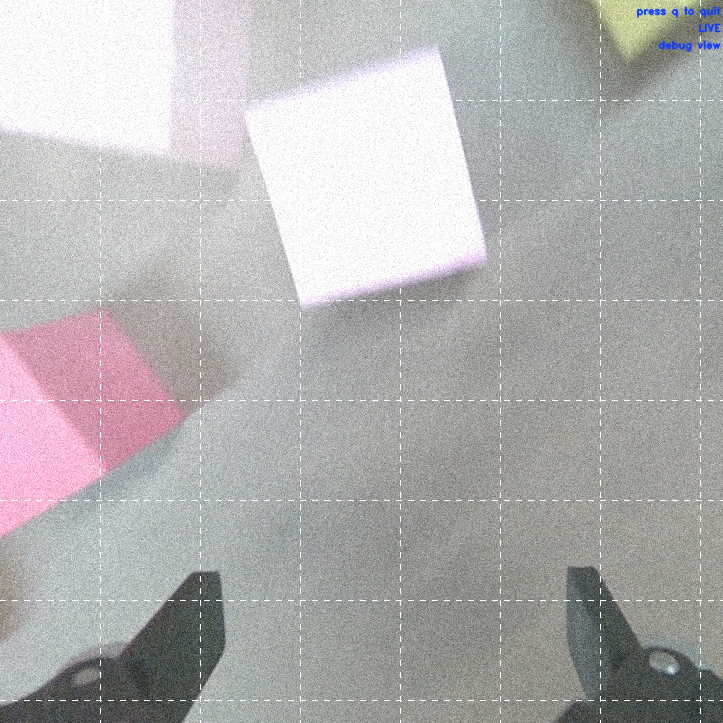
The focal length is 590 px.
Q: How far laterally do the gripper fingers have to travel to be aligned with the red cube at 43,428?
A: Left: 0.127 m
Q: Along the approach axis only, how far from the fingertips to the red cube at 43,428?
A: 0.045 m
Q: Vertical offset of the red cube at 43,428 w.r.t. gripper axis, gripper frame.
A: Up: 0.032 m
